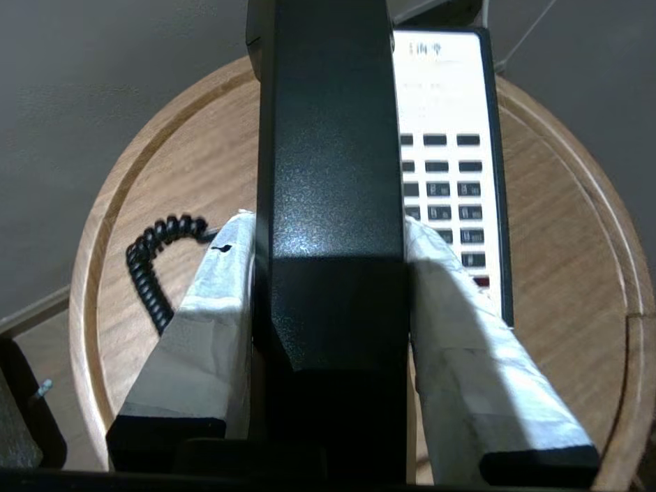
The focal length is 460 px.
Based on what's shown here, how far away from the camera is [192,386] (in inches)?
2.53

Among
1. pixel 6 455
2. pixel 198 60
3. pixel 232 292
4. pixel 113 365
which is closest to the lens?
pixel 232 292

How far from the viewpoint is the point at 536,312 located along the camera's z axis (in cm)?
32.5

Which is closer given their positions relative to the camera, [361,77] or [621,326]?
[361,77]

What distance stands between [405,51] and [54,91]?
301mm

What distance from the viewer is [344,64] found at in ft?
0.360

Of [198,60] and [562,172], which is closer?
[562,172]

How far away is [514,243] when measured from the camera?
0.336 metres

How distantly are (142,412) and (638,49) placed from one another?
887mm

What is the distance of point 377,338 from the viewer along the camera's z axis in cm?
9.2

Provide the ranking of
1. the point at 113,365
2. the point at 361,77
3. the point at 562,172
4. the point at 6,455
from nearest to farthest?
the point at 361,77 → the point at 113,365 → the point at 562,172 → the point at 6,455

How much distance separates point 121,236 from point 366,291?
257 millimetres

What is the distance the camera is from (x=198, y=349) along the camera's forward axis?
0.231 feet

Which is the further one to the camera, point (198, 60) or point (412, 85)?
point (198, 60)

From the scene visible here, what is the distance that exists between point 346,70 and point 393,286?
0.175 ft

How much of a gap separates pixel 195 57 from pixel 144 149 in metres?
0.171

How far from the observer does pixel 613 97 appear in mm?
802

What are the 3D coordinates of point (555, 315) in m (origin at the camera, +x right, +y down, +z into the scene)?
(0.157, 0.048, 0.328)

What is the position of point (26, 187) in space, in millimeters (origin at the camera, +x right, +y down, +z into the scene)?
(-335, -65, 468)

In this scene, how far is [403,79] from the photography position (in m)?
0.296

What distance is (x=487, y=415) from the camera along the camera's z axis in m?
0.066

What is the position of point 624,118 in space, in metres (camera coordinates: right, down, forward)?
(0.492, -0.214, 0.804)

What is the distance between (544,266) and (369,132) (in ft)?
0.898
